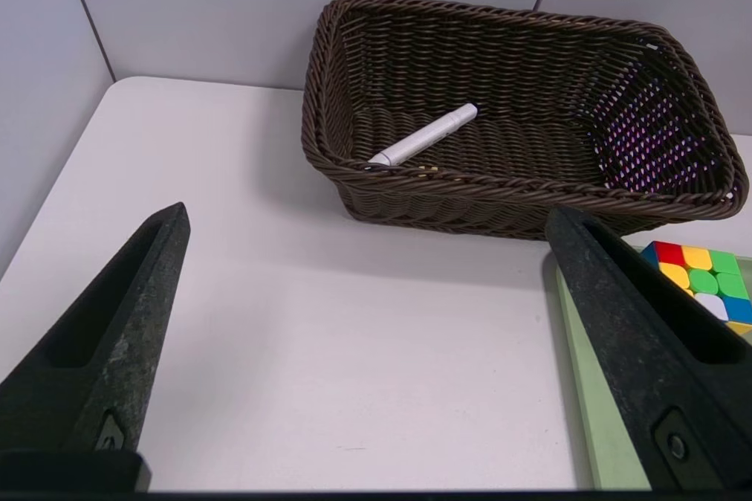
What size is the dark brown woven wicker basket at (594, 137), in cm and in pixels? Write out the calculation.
Physical span ≈ 29.9 cm
Opposite edges: (303, 104), (732, 142)
Apparent span = √((732 - 303)² + (142 - 104)²) = 431 px
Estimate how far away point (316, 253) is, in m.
0.389
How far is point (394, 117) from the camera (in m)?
0.464
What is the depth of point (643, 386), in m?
0.083
